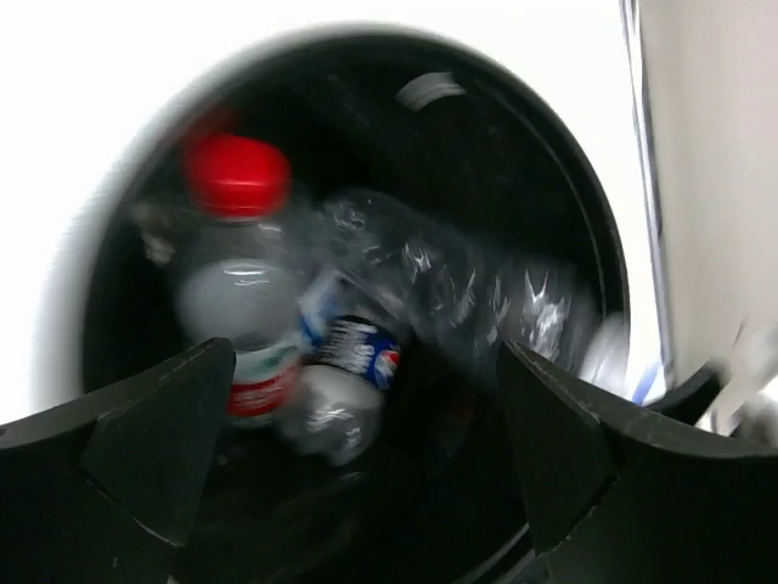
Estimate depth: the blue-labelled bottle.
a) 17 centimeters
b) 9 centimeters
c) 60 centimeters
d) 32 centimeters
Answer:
d
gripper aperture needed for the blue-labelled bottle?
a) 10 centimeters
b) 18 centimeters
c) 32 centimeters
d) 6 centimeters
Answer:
d
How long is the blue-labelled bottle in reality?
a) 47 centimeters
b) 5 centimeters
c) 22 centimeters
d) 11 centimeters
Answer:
d
